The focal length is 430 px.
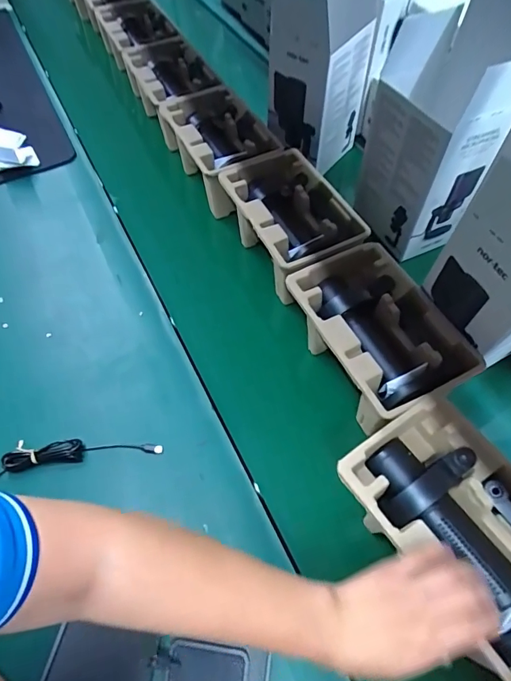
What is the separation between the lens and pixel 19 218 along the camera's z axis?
0.789m

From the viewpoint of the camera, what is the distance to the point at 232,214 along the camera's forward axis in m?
0.756

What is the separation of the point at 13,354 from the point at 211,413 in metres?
0.312

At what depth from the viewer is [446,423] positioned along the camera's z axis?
0.446 meters

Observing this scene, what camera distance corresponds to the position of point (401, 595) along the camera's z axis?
329 millimetres

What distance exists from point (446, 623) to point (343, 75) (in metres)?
0.732

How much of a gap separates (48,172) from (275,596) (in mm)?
834

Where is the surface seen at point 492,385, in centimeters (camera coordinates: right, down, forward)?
(35.5, 6.7, 63.7)

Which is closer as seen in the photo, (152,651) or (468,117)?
(152,651)

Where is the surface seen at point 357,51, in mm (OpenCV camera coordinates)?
(164, -466, 685)

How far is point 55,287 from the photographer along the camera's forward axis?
27.55 inches

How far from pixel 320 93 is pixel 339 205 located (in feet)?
0.627

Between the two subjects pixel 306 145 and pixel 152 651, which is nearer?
pixel 152 651

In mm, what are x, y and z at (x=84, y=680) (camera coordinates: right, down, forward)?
(-161, 321, 402)

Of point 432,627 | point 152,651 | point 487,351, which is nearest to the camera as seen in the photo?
point 432,627

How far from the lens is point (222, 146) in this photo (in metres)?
0.781

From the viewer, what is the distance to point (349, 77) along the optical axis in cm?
69.8

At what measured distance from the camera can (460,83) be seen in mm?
623

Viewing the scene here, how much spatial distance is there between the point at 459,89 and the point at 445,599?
666mm

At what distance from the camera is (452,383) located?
48.2 centimetres

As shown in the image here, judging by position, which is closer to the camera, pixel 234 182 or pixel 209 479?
pixel 209 479

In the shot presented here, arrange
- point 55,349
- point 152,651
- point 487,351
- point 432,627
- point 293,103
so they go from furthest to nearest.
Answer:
point 293,103
point 55,349
point 487,351
point 152,651
point 432,627

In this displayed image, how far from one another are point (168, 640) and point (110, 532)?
0.237 meters
